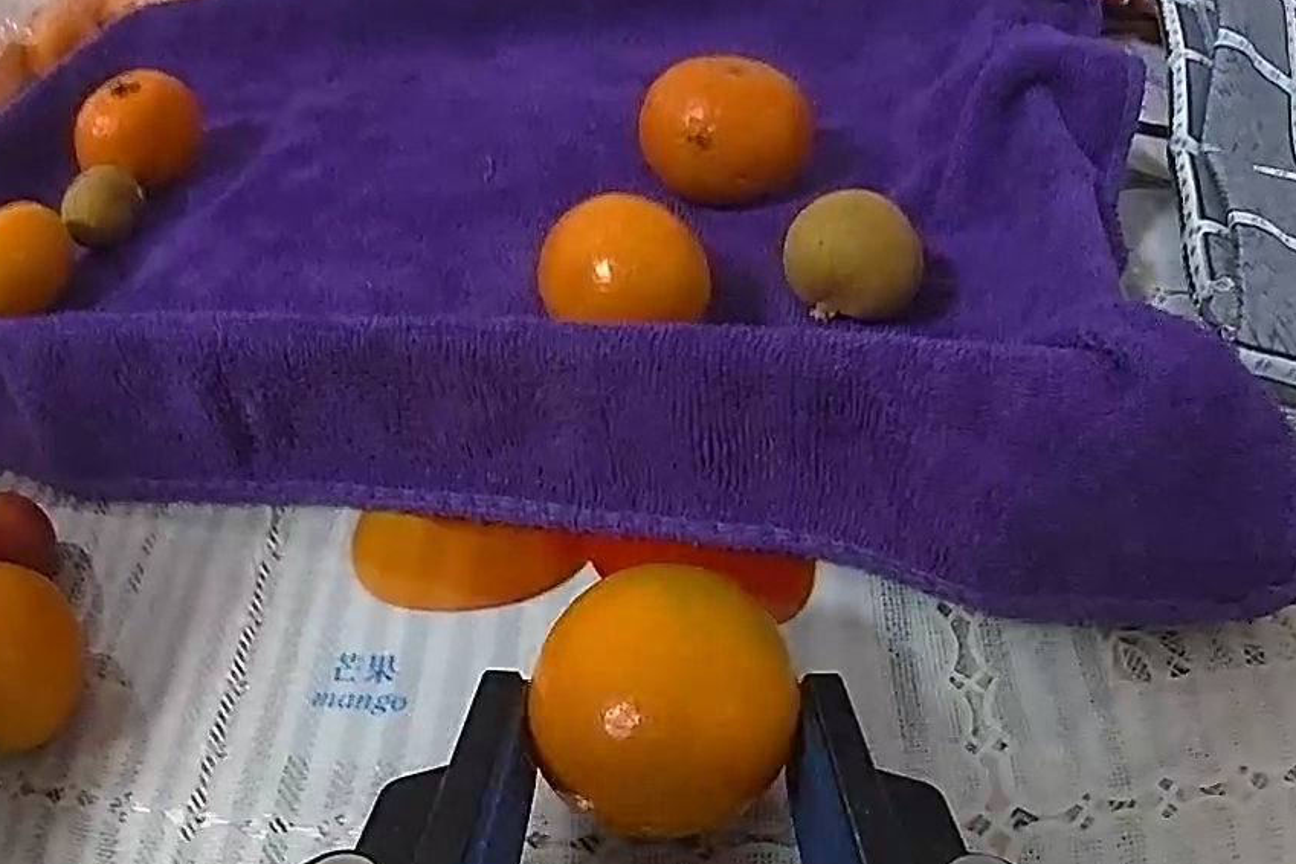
Prompt: How wide do my fingers need to spread to hold the orange located at (663, 686)?
A: 3.2 centimetres
B: 2.2 centimetres
Response: A

Prompt: For this image, determine the depth of the orange located at (663, 686).
A: 22.0 centimetres
B: 100.6 centimetres
C: 47.0 centimetres
D: 10.3 centimetres
Response: D

